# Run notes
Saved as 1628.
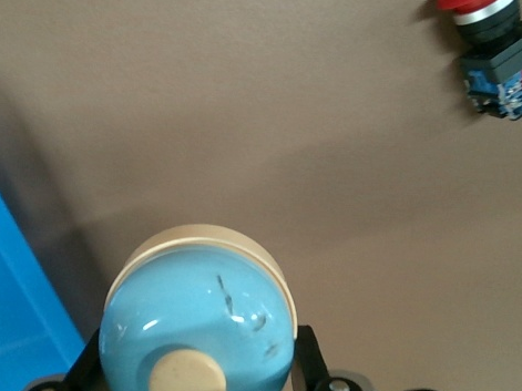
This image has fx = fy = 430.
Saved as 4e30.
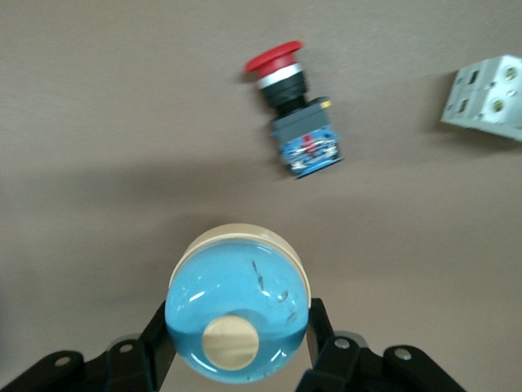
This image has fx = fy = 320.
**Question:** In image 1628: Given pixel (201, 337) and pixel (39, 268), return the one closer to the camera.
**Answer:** I'd say pixel (201, 337).

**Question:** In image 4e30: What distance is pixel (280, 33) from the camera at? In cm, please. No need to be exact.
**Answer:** 20 cm or so.

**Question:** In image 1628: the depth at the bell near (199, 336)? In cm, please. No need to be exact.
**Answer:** That's 11 cm.

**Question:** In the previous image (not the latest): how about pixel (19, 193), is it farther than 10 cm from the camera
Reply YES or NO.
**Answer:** YES.

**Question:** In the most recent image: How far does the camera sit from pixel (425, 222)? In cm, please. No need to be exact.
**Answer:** It's roughly 24 cm from the lens.

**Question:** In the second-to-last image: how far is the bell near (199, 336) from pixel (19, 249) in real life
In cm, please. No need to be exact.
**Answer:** Straight line: 14 cm.

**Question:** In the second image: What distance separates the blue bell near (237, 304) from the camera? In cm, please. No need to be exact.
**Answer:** Approximately 11 cm.

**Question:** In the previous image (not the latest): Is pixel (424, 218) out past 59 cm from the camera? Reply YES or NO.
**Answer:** NO.

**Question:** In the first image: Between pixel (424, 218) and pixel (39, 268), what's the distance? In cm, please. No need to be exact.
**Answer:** My estimate is 23 cm.

